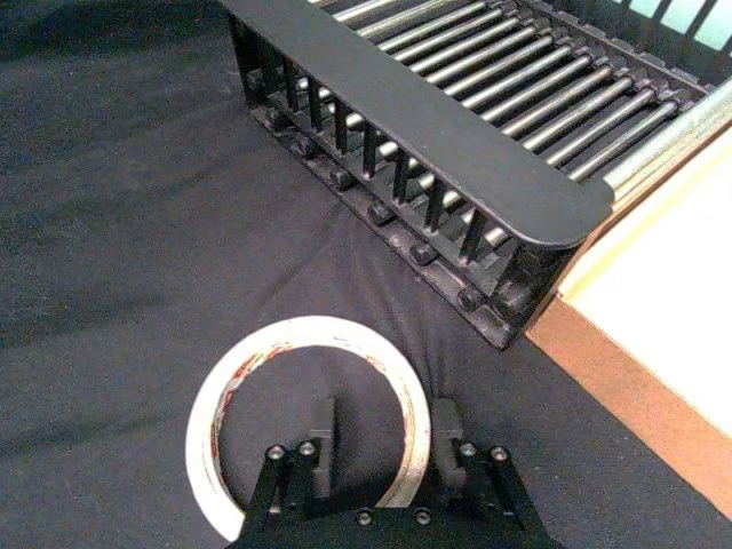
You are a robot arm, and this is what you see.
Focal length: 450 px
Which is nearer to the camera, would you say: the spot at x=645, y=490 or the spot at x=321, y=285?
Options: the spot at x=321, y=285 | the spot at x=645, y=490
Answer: the spot at x=645, y=490
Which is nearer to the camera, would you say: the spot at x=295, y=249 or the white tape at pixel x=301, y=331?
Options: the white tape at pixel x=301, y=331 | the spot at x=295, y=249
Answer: the white tape at pixel x=301, y=331
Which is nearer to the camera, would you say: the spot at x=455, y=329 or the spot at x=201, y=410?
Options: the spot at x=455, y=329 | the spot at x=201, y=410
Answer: the spot at x=201, y=410
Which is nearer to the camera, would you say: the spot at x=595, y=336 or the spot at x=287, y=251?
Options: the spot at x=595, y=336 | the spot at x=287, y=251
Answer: the spot at x=595, y=336
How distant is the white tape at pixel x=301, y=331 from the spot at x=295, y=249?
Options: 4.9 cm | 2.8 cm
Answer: 4.9 cm
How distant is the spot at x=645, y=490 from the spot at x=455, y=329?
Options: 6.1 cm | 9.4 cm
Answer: 9.4 cm
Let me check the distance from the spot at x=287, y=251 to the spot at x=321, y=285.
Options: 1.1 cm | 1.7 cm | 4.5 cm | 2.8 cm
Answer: 2.8 cm
